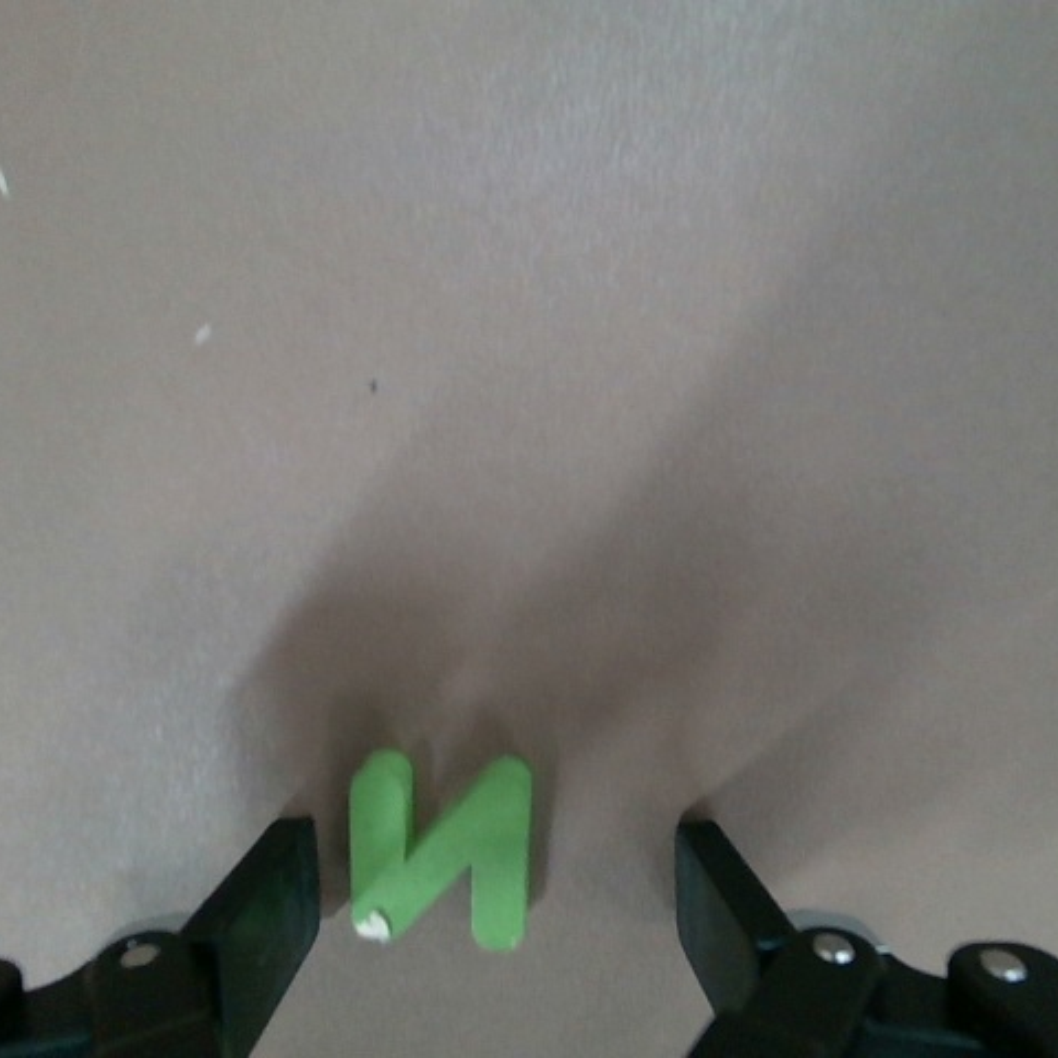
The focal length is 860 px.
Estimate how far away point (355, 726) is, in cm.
14.6
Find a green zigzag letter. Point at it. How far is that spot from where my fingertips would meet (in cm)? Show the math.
Where the fingertips would meet: at (497, 843), depth ≈ 16.4 cm
Green zigzag letter: at (483, 836), depth ≈ 14.0 cm
Forward = object depth − fingertip depth = 14.0 − 16.4 = -2.4 cm
Right of the fingertips ≈ -0.1 cm
Down from the fingertips ≈ -1.0 cm
Straight-line distance = √(forward² + right² + down²) = √((-2.4)² + (-0.1)² + (-1.0)²) = 2.6 cm
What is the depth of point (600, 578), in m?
0.140
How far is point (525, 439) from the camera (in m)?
0.136
